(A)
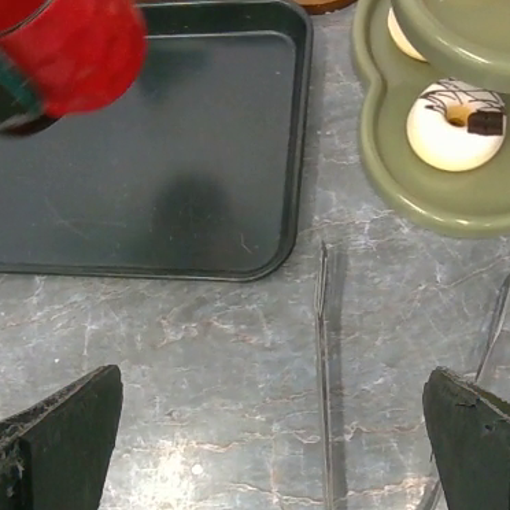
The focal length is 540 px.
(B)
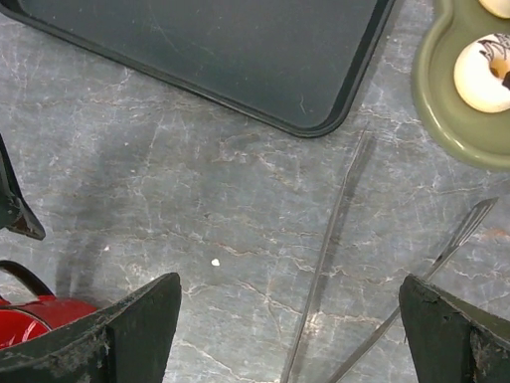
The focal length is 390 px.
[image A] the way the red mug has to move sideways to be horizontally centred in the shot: right.
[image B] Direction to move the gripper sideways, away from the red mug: right.
